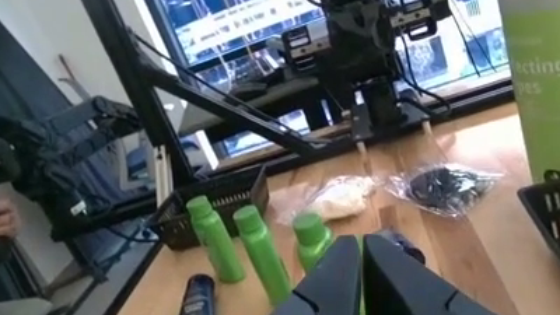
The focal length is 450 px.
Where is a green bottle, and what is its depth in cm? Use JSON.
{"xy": [216, 240], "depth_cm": 47.1}
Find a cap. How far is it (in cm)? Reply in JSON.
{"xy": [247, 216], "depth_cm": 39.3}
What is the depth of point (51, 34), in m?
3.21
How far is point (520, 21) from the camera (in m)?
0.35
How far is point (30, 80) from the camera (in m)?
2.85
